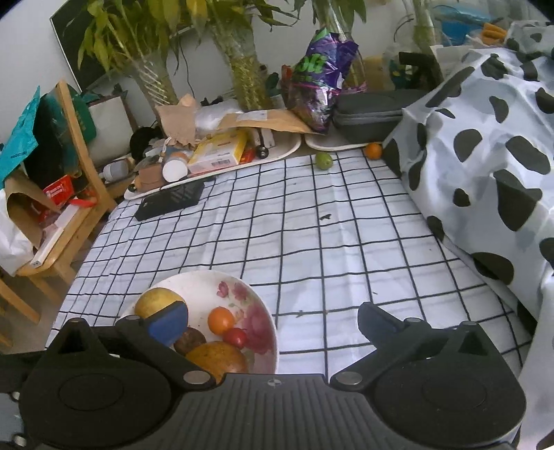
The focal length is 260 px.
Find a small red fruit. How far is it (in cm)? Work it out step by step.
Location: (234, 338)
Opposite edges: (225, 331), (246, 342)
Size in pixels = √((246 − 225)² + (342 − 331)²) = 24 px
Physical size ≈ 2.1 cm
Depth = focal length × physical size ÷ size in pixels = 260 × 2.1 ÷ 24 = 22.8 cm
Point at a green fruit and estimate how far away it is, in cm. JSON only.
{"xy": [323, 160], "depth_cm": 39.3}
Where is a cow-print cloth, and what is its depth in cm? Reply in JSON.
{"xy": [485, 138], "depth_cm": 22.8}
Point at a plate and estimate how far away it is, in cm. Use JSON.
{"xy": [266, 332], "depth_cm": 21.6}
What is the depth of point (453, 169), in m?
0.255
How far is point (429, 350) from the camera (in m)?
0.070
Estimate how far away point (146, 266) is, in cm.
36.1
